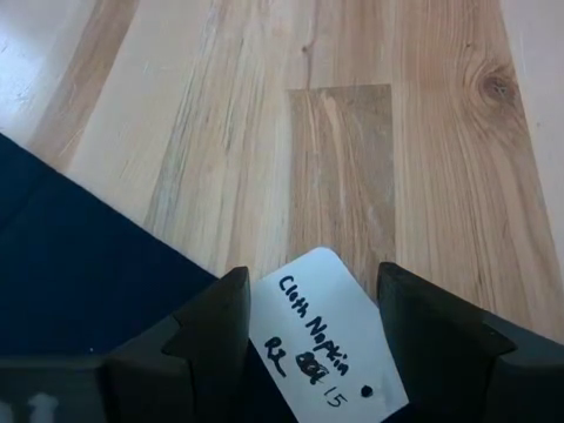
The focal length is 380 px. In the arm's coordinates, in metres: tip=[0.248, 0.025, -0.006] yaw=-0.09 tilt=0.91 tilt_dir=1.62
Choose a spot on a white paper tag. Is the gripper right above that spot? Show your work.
White paper tag: at (315, 323)
Where the gripper would land: (312, 285)
Offset right in the image ≈ 0.000 m
Offset up in the image ≈ -0.011 m
Image right, in the arm's axes = (cos(yaw), sin(yaw)) = (cos(-0.09), sin(-0.09)) = (0.996, -0.090)
Image up, in the arm's axes = (-sin(yaw), cos(yaw)) = (0.090, 0.996)
Move = offset right * image right + offset up * image up = 0.000 * (0.996, -0.090) + (-0.011) * (0.090, 0.996) = (-0.001, -0.011) m
Target = tip + move = (0.248, 0.025) + (-0.001, -0.011) = (0.247, 0.014) m
Length of the move = sqrt((-0.001)^2 + (-0.011)^2) = 0.011 m
Lined up (within 0.02 m)? 0.011 < 0.02, so yes
